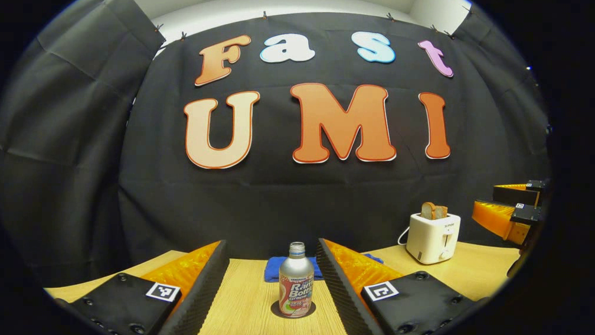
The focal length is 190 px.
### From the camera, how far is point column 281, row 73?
approximately 0.640 metres

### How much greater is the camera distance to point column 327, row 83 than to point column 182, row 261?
approximately 0.531 metres

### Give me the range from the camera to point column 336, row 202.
approximately 0.577 metres

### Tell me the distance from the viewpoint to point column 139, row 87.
approximately 0.615 metres

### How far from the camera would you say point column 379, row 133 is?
approximately 0.583 metres

